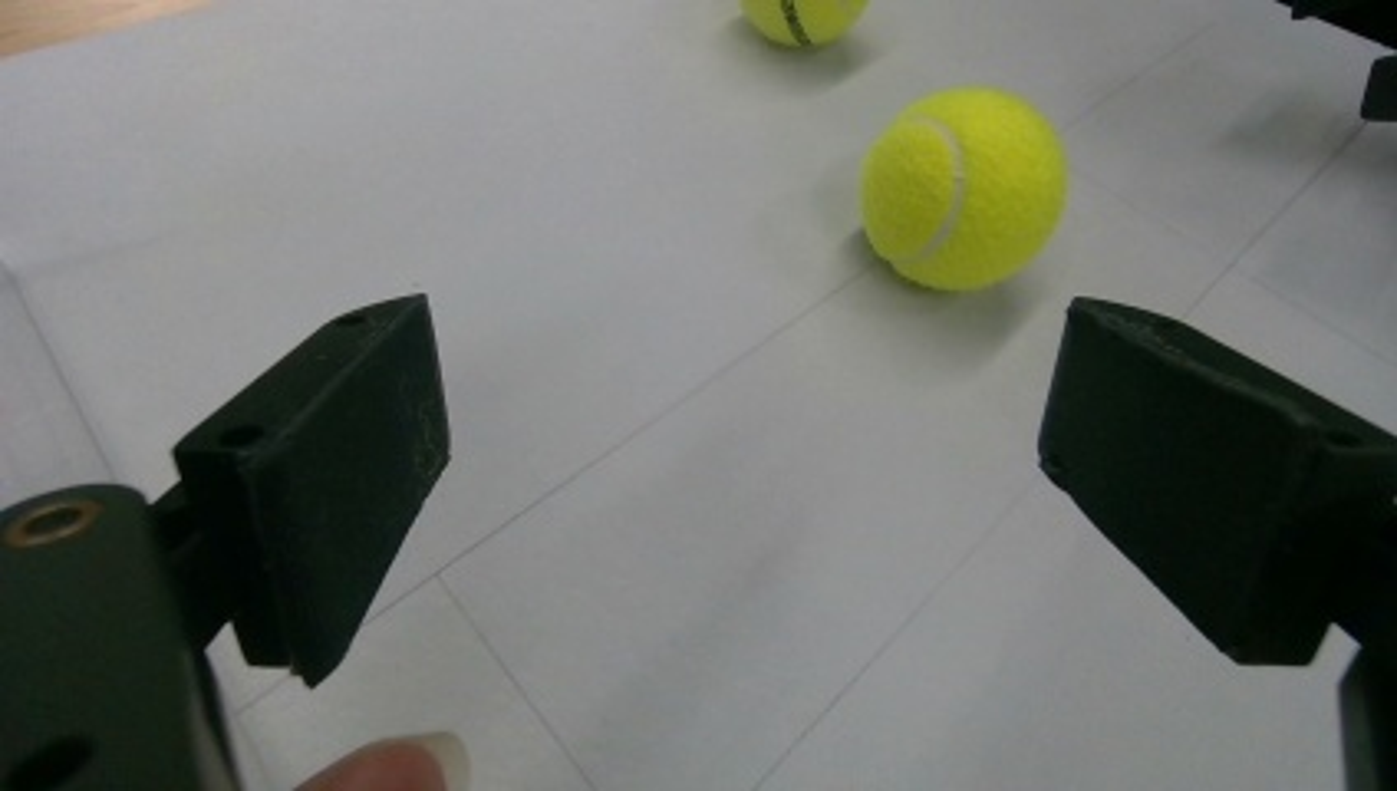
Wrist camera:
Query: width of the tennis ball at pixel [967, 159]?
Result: 6.3 cm
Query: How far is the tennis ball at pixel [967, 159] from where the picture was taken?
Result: 21.5 cm
